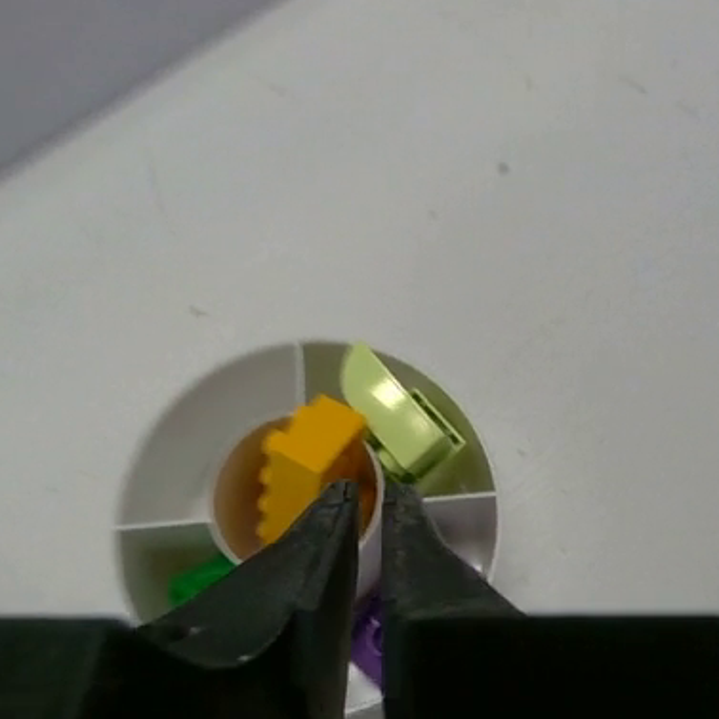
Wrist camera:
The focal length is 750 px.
Q1. To bring the yellow lego at (317, 452) into line with the stationary gripper, toward which side of the picture should it be moved?
A1. right

Q2. Please state how far the yellow lego at (317, 452) has to travel left/right, up/down and forward/back, in directions relative to the camera, to get to the lime green lego at (414, 435). Give it in cm. Use signs: + is right and down and forward.
A2. (+3.2, -0.5, +2.2)

